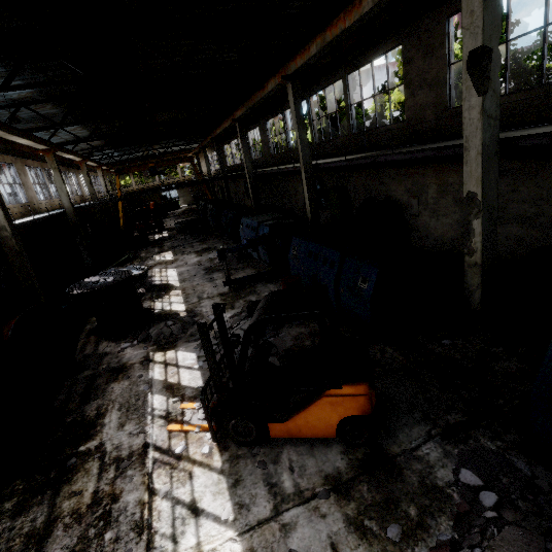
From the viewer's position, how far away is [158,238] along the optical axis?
27.3 m

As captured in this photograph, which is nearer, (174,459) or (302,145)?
(174,459)

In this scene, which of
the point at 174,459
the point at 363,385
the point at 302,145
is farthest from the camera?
the point at 302,145

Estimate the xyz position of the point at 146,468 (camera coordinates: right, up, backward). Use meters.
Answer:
(-2.21, -3.27, -5.66)

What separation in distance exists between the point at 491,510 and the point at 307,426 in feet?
8.05

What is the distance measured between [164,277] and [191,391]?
33.7 feet

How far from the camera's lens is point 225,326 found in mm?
6109

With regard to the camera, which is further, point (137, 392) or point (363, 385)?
point (137, 392)

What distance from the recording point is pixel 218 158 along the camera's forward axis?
3256 centimetres

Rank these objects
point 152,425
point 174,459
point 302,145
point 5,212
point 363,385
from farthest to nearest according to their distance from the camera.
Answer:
point 302,145 > point 5,212 > point 152,425 > point 174,459 > point 363,385

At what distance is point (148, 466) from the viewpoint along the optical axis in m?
5.69

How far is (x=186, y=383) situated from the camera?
7.74 m

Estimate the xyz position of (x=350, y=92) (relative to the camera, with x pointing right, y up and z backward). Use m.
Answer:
(3.48, 8.63, -15.32)

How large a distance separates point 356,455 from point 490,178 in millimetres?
6246

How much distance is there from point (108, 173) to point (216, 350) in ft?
146

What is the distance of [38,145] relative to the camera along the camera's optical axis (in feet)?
59.4

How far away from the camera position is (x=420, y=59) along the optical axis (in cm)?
1115

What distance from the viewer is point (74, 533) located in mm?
4777

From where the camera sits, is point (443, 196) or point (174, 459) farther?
point (443, 196)

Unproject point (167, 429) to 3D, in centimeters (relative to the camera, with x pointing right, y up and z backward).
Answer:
(-210, -296, -637)

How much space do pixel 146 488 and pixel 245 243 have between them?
926 cm

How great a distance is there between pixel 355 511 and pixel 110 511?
143 inches

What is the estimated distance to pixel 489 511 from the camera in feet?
13.3
